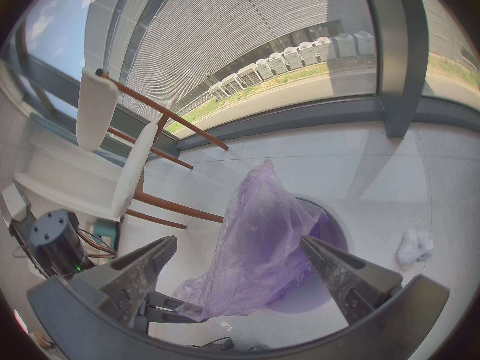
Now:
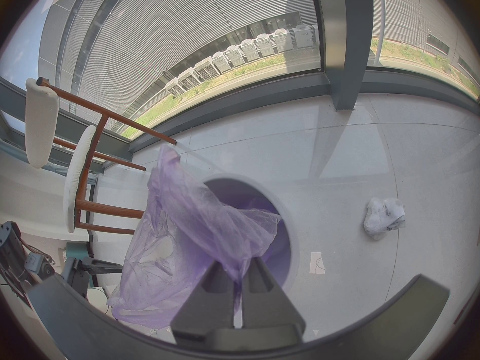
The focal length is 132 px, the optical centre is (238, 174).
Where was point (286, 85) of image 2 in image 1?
[341, 108]
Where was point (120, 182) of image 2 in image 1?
[163, 175]
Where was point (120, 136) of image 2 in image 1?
[170, 133]
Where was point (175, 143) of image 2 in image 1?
[226, 149]
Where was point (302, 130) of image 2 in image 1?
[353, 154]
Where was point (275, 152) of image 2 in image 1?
[326, 172]
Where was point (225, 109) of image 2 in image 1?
[279, 124]
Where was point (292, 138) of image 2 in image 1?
[343, 161]
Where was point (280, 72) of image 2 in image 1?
[335, 94]
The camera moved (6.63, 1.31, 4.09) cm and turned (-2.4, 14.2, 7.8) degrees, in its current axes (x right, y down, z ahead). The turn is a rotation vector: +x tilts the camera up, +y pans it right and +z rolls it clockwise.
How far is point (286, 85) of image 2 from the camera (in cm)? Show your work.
Same point in image 1: (341, 108)
Lens distortion: too large to triangulate
Depth ≈ 40.3 cm
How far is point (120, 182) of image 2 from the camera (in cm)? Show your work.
Same point in image 1: (163, 175)
Lens distortion: too large to triangulate
Depth ≈ 105.1 cm
